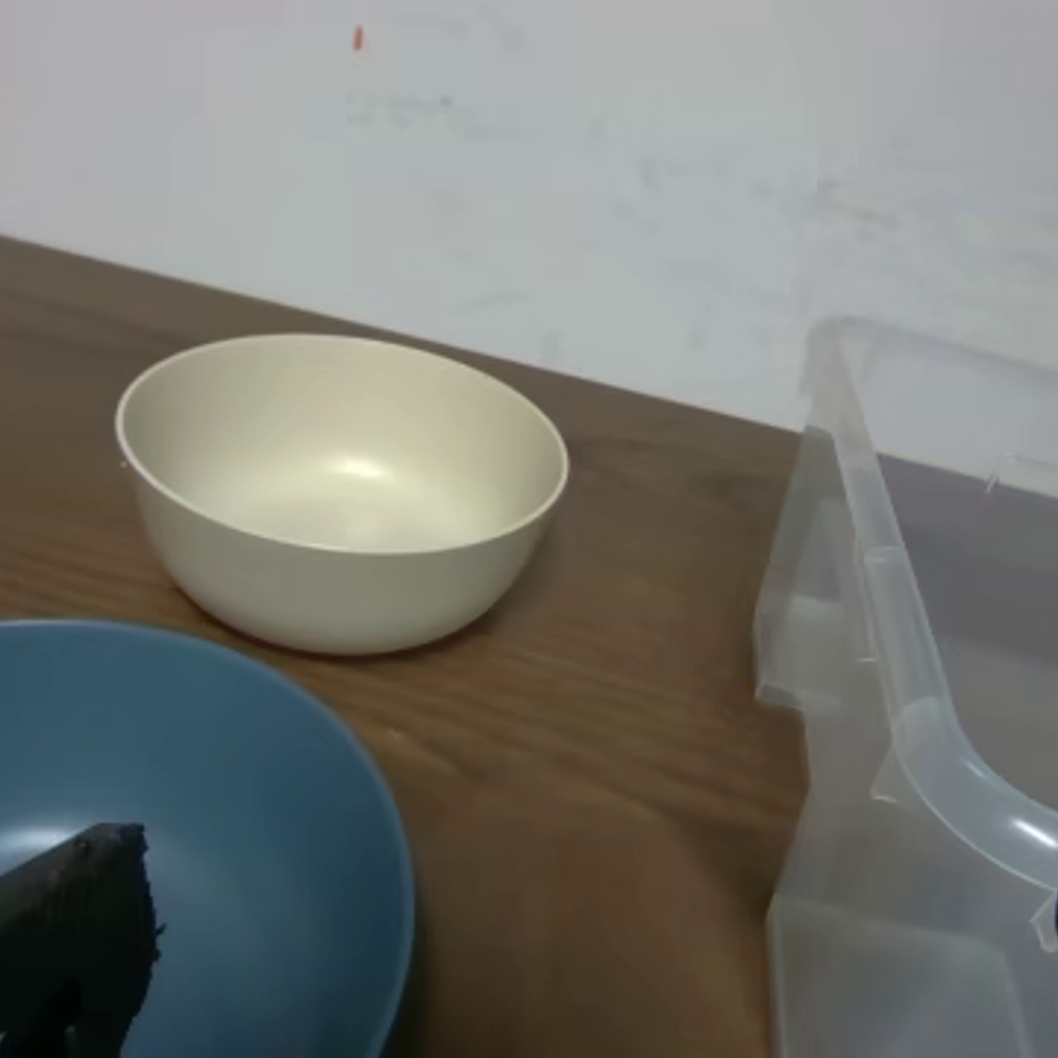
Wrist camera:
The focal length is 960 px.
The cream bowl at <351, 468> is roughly 14.8 cm across.
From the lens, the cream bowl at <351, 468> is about 43.9 cm away.
